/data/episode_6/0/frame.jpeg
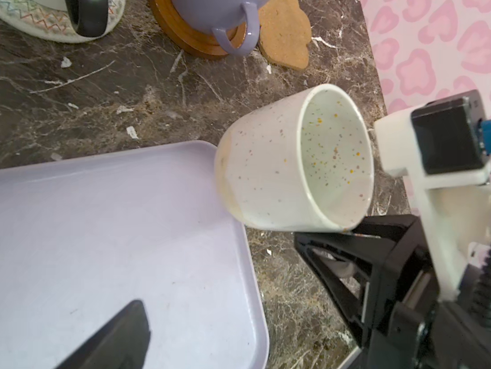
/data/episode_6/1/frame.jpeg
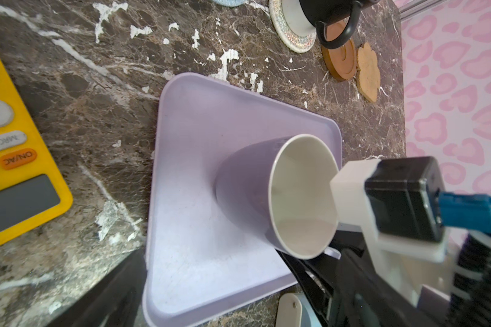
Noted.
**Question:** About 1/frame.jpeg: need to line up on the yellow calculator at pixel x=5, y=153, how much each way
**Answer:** left by 14.0 centimetres, then up by 2.9 centimetres

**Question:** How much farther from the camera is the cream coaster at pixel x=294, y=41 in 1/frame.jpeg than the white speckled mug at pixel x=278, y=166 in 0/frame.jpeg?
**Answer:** 13.4 centimetres

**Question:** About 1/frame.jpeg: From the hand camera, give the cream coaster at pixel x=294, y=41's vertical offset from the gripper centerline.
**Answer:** up by 8.2 centimetres

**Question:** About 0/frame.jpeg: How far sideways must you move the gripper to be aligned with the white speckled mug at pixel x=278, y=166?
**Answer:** left by 0.4 centimetres

